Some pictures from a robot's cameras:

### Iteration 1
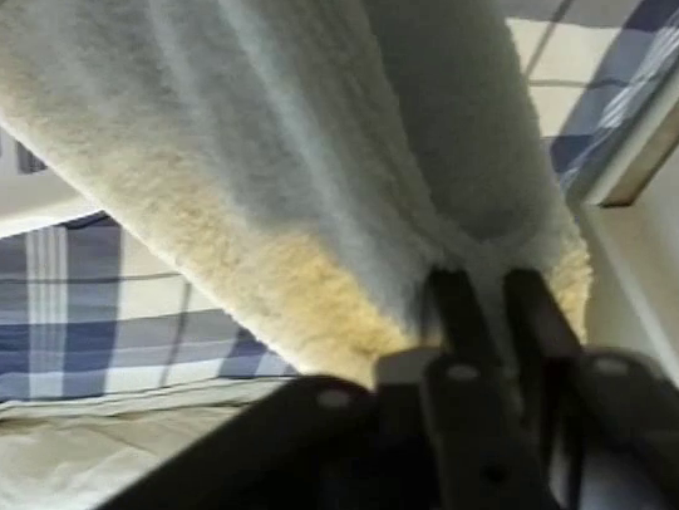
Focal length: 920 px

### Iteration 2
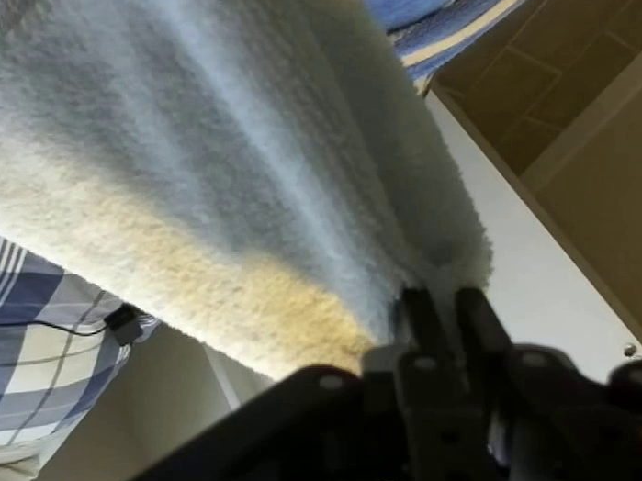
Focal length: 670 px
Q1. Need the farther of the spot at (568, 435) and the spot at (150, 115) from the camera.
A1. the spot at (150, 115)

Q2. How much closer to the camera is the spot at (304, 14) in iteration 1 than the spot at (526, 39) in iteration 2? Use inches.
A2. 55.4 inches

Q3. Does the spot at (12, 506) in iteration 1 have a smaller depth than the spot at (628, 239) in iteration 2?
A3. yes

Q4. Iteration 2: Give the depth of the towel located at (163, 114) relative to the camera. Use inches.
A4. 7.0 inches

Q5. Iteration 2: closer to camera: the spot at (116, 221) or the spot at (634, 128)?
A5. the spot at (116, 221)

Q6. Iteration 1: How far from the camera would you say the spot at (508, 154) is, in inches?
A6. 6.7 inches

